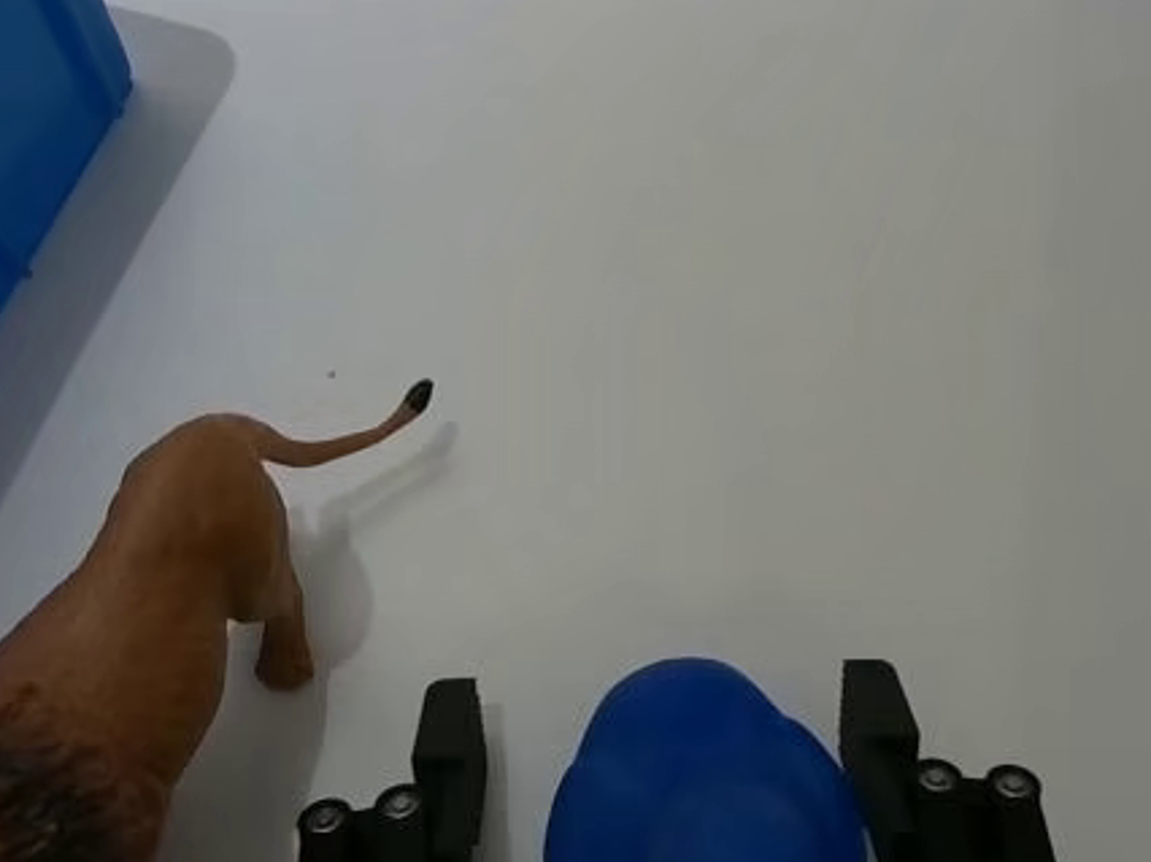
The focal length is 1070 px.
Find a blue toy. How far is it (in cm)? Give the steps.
Pixel: (706, 814)
Endpoints: (554, 800), (851, 797)
Span in pixels = sqrt((851 - 554)^2 + (800 - 797)^2) = 297 px
Actual span: about 4.4 cm
Distance from the camera = focal length * actual span / span in pixels = 1070 * 4.4 / 297 = 15.9 cm
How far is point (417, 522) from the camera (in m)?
0.197
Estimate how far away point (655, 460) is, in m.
0.205
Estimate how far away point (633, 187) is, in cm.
23.9
